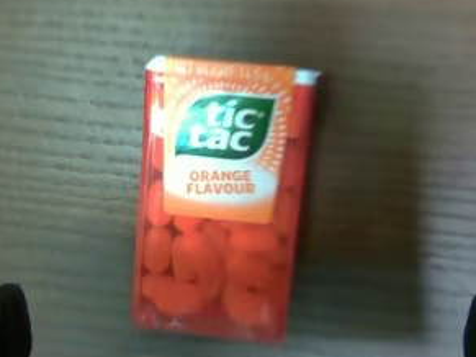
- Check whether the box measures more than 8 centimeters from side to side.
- No
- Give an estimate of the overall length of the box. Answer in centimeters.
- 6.3 centimeters
